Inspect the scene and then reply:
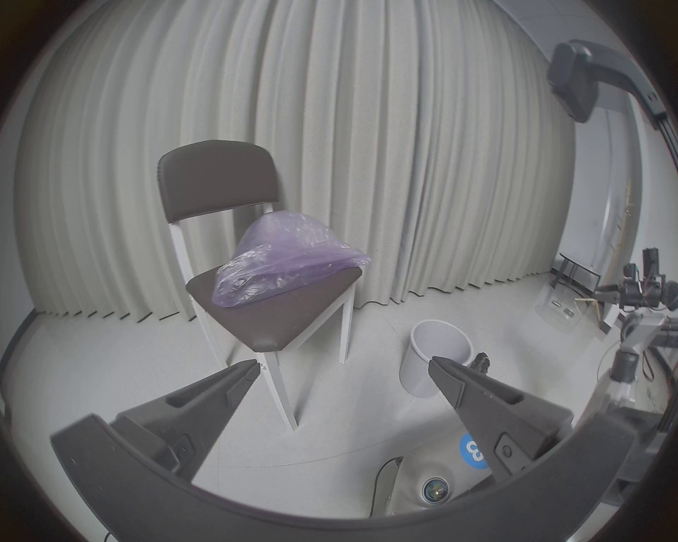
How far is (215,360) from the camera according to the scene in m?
0.644

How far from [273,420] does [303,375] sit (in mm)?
210

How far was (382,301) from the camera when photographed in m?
1.100

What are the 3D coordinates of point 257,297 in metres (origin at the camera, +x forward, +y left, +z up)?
(0.337, 0.159, -0.050)

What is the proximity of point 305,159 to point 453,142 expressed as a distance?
808 mm

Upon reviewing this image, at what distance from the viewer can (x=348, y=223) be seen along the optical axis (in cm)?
91.2

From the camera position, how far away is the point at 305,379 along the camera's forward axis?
25.18 inches

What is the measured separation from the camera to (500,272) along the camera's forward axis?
1.422 meters

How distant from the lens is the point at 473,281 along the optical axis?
135.6cm

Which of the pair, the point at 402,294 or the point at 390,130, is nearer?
the point at 390,130

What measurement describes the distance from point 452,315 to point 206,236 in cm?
143.1

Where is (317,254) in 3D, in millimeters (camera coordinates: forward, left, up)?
(439, 51, 42)

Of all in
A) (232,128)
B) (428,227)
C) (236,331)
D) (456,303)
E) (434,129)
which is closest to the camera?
(236,331)

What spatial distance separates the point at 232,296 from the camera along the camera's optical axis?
30.6cm

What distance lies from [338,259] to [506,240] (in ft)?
5.378

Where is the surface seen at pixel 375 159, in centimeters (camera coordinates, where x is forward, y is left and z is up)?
(71.1, -15.9, 48.8)

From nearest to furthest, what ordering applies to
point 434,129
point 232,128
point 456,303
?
point 232,128, point 434,129, point 456,303

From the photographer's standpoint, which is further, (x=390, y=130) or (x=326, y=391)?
(x=390, y=130)

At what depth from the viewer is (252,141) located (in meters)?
0.604

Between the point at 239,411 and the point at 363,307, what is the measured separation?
0.819 metres

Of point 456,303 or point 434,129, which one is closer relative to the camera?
point 434,129

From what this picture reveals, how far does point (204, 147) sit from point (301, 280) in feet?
1.498

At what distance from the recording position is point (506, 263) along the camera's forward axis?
137.5 centimetres
